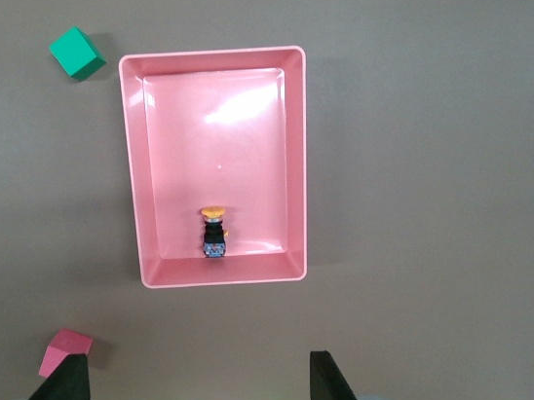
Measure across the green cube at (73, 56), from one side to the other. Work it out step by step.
Actual size ≈ 5.4 cm
Opposite edges: (61, 66), (92, 43)
Size in the image = √((92 - 61)² + (66 - 43)²) = 39 px
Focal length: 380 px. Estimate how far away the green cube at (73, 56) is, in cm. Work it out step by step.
Depth = focal length × actual size / size in the image = 380 × 5.4 / 39 = 52.6 cm
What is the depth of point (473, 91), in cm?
59.2
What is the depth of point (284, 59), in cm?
53.6
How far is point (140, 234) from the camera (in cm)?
55.8
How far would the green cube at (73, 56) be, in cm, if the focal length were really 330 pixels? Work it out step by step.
Depth = focal length × actual size / size in the image = 330 × 5.4 / 39 = 45.7 cm
